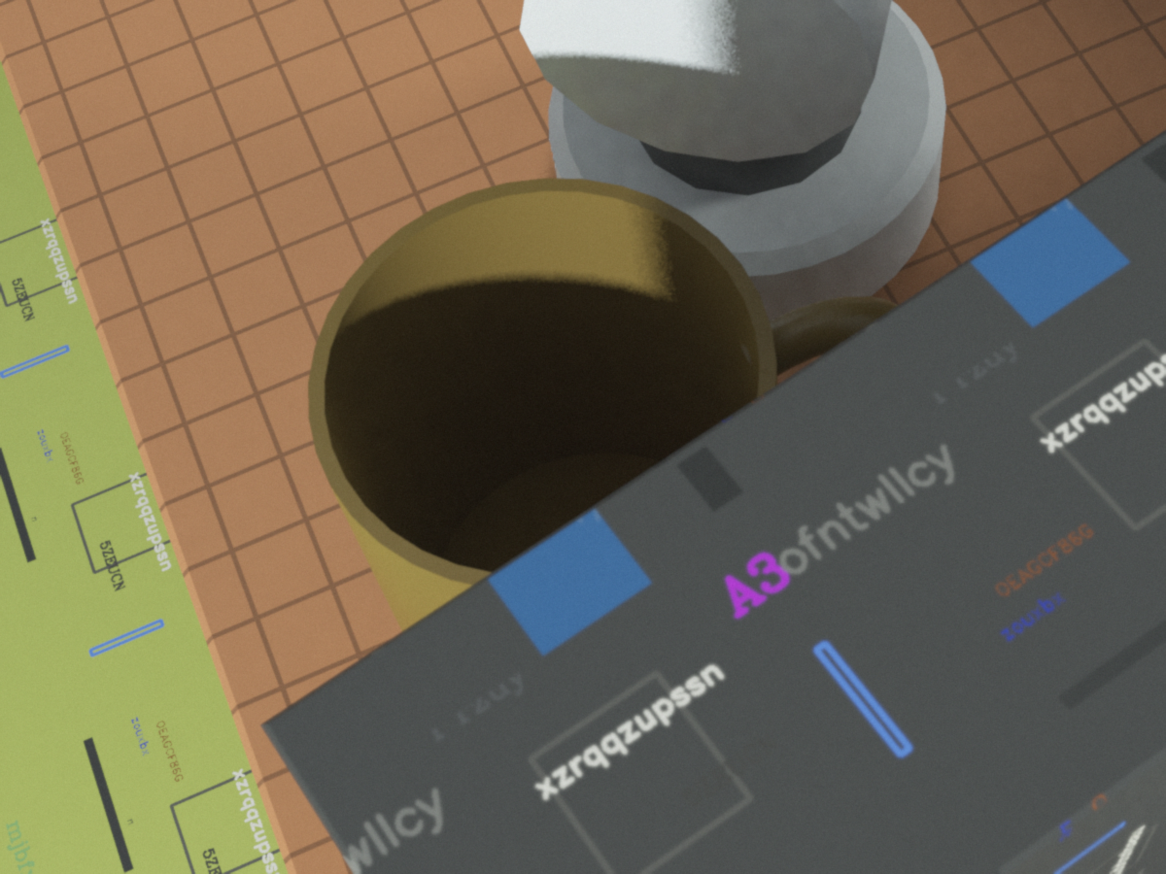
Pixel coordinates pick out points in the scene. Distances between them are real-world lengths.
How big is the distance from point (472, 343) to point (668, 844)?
0.214 metres

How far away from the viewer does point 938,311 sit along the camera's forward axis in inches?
9.49

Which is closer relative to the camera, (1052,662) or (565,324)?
(1052,662)

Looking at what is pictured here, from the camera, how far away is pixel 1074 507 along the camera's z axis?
227 mm

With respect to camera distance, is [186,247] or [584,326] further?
[186,247]

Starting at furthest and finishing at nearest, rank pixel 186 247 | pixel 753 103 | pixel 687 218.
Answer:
pixel 186 247 → pixel 753 103 → pixel 687 218

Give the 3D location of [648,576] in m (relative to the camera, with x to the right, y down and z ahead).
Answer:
(0.008, 0.016, 0.229)

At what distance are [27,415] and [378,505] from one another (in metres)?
1.032

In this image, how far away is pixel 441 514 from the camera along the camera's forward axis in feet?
1.495

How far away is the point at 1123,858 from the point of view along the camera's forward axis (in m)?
0.253

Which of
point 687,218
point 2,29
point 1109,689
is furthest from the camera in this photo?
point 2,29

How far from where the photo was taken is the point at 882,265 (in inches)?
18.82

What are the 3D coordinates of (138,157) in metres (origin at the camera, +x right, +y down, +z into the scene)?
(-0.119, -0.075, 0.534)

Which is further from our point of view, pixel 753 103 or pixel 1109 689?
pixel 753 103

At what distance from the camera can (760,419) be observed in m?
0.237

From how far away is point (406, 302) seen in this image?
389 mm

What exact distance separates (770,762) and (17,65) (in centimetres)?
40.4

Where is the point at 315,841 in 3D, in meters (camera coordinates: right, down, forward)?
(-0.059, 0.090, 0.442)

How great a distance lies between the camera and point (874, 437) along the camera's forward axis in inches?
9.22

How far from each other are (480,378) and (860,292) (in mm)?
105

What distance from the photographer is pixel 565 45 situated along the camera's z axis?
41.1 cm

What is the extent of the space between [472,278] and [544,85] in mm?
147

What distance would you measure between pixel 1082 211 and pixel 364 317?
168mm
